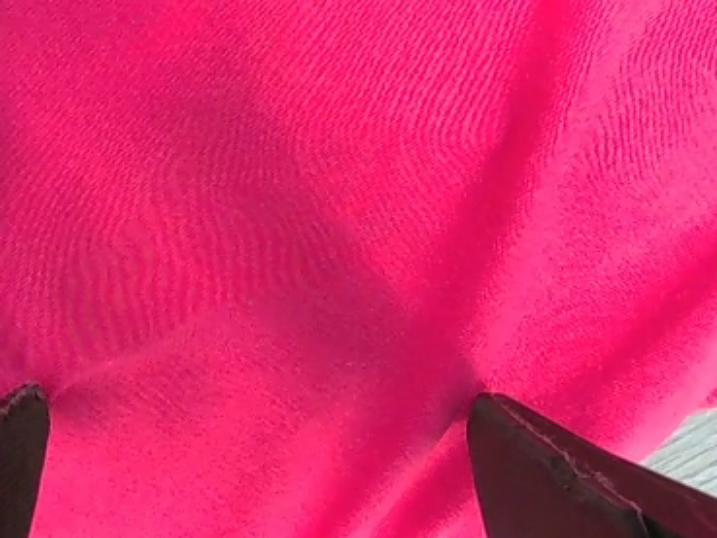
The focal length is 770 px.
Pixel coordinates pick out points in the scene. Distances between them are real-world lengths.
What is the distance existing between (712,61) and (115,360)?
0.386ft

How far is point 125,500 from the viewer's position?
0.16 meters

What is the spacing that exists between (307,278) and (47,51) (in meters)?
0.06

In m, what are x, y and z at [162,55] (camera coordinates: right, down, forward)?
(-0.032, -0.035, 0.124)

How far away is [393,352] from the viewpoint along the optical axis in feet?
0.49

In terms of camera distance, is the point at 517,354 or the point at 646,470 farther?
the point at 517,354

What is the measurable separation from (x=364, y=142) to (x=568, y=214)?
0.129ft

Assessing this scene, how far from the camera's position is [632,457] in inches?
6.30

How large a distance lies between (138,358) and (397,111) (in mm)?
67

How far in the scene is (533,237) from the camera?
0.14 metres

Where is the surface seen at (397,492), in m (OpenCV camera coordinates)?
(0.008, 0.048, 0.161)

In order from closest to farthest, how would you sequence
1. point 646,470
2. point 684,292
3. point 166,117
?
point 646,470 < point 166,117 < point 684,292

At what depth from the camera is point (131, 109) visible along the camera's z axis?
0.12m

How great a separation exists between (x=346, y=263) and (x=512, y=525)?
0.05 meters

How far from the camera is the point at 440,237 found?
0.14m

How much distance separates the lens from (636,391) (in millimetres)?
154

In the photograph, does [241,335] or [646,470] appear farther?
[241,335]

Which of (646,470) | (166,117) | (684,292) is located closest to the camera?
(646,470)

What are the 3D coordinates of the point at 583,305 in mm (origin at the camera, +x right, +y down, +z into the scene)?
(42, 7, 150)

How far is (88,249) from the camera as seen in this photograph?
134 millimetres

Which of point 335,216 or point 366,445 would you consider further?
point 366,445

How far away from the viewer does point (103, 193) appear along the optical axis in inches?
5.13

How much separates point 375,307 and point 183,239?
3.8 cm
